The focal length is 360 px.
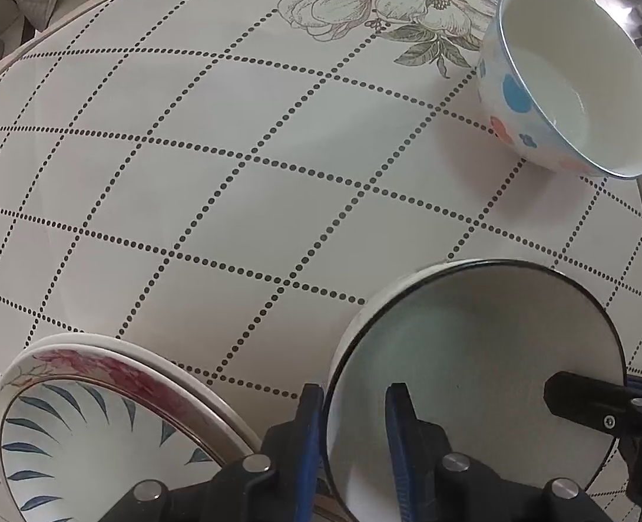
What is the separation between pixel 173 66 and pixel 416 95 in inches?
5.44

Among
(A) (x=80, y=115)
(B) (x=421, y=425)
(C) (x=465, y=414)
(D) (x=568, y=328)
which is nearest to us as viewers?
(B) (x=421, y=425)

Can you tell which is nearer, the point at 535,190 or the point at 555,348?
the point at 555,348

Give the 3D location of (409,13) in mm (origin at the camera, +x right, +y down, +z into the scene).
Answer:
(49, -153, 180)

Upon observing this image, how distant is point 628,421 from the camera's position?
8.1 cm

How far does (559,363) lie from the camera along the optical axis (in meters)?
0.120

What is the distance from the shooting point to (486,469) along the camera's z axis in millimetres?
66

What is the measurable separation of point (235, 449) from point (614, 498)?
13.01 inches

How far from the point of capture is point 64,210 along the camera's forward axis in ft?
0.569

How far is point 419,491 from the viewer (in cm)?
6.5

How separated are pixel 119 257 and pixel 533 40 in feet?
0.932

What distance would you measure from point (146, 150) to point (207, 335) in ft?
0.346

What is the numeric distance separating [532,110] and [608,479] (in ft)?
0.965

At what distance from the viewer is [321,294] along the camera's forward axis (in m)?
0.179

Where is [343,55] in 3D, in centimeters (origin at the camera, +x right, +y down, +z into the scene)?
(1.0, -11.5, 17.9)

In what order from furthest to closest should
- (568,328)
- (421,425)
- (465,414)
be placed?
(465,414)
(568,328)
(421,425)

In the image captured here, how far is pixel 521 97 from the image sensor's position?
12.4 centimetres

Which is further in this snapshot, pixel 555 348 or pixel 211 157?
pixel 211 157

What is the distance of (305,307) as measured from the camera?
179 millimetres

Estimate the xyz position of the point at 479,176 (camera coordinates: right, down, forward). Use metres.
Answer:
(0.085, -0.048, 0.182)

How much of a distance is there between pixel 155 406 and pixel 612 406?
0.178m

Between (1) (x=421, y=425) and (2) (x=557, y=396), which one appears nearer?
(1) (x=421, y=425)

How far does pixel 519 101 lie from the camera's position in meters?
0.127
